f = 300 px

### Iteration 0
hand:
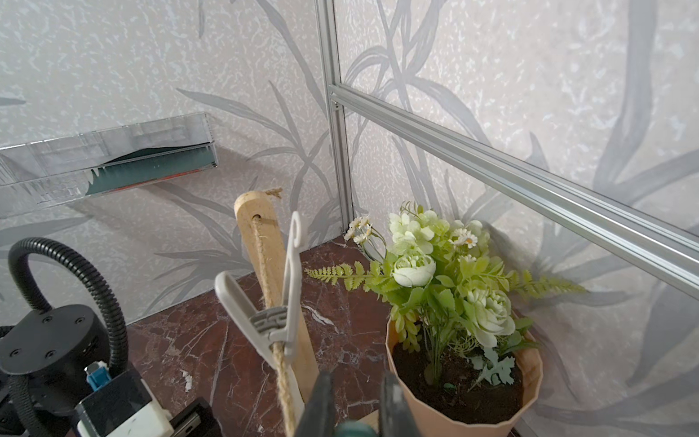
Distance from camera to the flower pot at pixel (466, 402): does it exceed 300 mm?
yes
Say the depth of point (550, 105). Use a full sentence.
Looking through the camera, point (550, 105) is about 320 mm away.
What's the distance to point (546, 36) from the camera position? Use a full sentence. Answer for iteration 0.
The estimated depth of point (546, 36) from the camera is 302 mm.

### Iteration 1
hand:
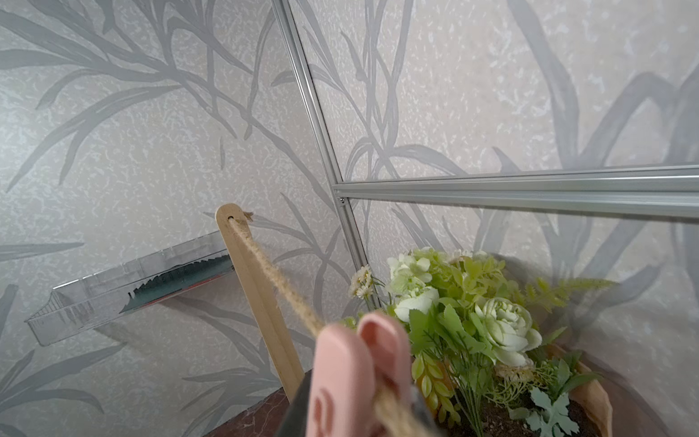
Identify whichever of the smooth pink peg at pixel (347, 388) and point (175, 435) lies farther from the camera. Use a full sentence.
Between the smooth pink peg at pixel (347, 388) and point (175, 435), the one lying at greater depth is point (175, 435).
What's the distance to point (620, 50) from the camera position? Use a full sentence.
Measured from the camera, point (620, 50) is 237 mm away.
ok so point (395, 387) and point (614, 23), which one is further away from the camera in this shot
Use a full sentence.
Of point (395, 387) and point (614, 23), the more remote from the camera is point (614, 23).
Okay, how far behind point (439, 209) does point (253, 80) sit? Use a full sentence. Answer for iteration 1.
Depth-wise, point (253, 80) exceeds point (439, 209) by 237 mm.
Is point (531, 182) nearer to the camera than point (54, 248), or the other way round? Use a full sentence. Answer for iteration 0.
Of point (54, 248) and point (531, 182), the camera is closer to point (54, 248).
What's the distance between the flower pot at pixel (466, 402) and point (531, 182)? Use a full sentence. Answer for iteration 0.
The flower pot at pixel (466, 402) and point (531, 182) are 292 mm apart.
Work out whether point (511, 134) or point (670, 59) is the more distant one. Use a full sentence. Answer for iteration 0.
Between point (670, 59) and point (511, 134), the one that lies farther from the camera is point (511, 134).
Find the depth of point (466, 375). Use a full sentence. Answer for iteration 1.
The picture puts point (466, 375) at a depth of 351 mm.
